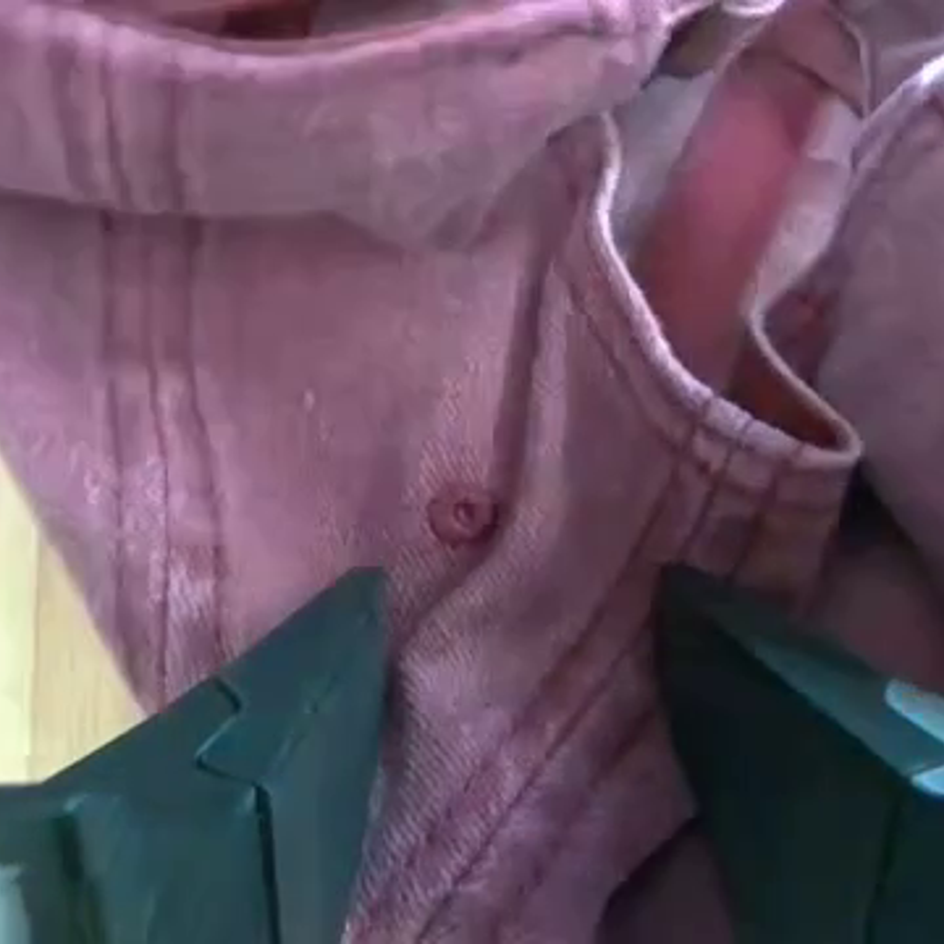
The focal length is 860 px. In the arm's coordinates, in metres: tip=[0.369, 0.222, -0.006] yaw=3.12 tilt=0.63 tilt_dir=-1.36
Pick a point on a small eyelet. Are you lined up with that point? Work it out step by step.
Small eyelet: at (462, 517)
Going straight down, the gripper lands at: (539, 618)
Error right in the picture ≈ -0.008 m
Error up in the picture ≈ 0.012 m
Picture right, in the arm's axes = (cos(yaw), sin(yaw)) = (cos(3.12), sin(3.12)) = (-1.000, 0.022)
Picture up, in the arm's axes = (-sin(yaw), cos(yaw)) = (-0.022, -1.000)
Move = error right × picture right + error up × picture up = -0.008 × (-1.000, 0.022) + 0.012 × (-0.022, -1.000) = (0.008, -0.012) m
Target = tip + move = (0.369, 0.222) + (0.008, -0.012) = (0.377, 0.210) m
Length of the move = √(0.008² + (-0.012)²) = 0.014 m
Lined up (within 0.02 m)? 0.014 < 0.02, so yes
